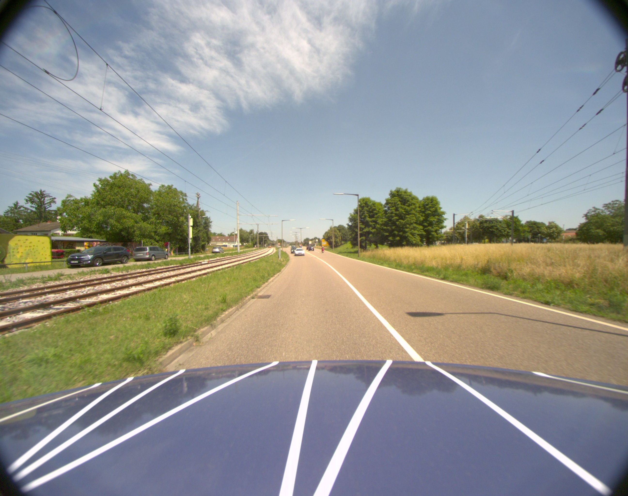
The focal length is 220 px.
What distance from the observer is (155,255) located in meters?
24.3

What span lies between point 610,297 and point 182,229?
147ft

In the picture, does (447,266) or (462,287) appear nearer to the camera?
(462,287)

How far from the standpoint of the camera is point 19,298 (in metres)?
7.74

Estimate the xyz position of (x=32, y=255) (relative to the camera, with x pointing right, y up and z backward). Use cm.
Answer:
(-2716, -45, -2122)

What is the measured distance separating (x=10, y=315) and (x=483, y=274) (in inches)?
612

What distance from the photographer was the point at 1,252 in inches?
750

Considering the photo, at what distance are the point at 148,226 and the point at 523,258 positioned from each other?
42.5 metres

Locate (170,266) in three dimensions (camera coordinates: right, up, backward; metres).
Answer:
(-11.65, -1.29, -17.70)

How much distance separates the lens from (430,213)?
38.1 m

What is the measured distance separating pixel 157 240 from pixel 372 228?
3646 centimetres

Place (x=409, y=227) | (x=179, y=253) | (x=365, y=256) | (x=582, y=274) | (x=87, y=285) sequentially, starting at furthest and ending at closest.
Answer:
1. (x=179, y=253)
2. (x=409, y=227)
3. (x=365, y=256)
4. (x=87, y=285)
5. (x=582, y=274)

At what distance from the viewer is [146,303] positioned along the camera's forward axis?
5.55 m

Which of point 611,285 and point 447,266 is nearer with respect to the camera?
point 611,285

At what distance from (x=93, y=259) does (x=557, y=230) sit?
6965cm

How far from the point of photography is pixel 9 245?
19.5m

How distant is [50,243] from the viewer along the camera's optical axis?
22599 mm

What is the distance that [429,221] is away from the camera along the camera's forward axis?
40.3 metres

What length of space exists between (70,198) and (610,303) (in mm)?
51336

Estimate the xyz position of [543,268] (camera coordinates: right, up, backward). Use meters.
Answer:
(8.12, -0.63, -7.84)

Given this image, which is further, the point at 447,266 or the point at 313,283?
the point at 447,266

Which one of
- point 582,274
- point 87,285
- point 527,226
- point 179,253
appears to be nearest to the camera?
point 582,274

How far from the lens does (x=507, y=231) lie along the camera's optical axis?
6912 cm
